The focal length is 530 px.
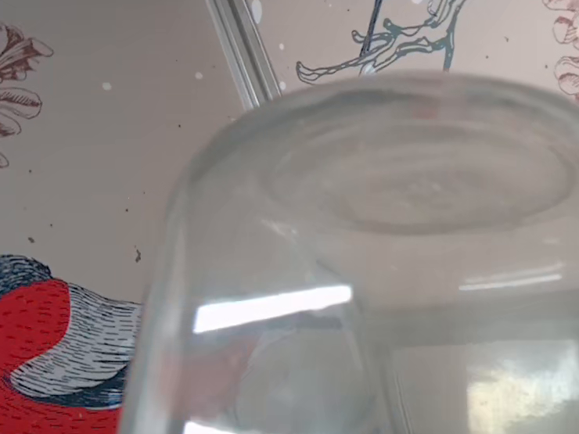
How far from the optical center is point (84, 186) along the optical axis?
2.050 feet

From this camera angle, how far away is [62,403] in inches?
22.82

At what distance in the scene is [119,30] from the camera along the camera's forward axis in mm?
670

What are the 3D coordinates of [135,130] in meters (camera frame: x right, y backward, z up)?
(-0.164, -0.652, 0.094)

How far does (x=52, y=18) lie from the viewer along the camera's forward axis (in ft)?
2.13

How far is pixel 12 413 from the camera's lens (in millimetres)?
567

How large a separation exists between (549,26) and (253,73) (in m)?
0.41

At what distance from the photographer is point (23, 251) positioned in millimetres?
597

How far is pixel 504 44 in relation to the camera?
37.4 cm

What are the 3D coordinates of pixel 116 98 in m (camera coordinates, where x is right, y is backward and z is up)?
(-0.185, -0.653, 0.129)

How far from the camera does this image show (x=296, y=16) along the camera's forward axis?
0.61 m

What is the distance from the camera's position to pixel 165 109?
26.30 inches

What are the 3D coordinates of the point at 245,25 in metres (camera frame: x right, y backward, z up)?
(-0.050, -0.689, 0.231)
